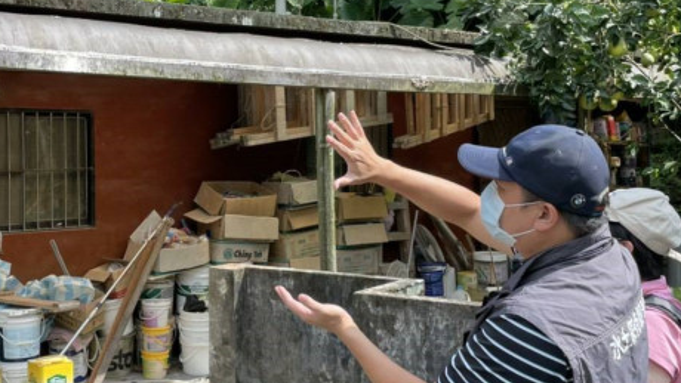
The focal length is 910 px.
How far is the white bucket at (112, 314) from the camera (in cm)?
809.4
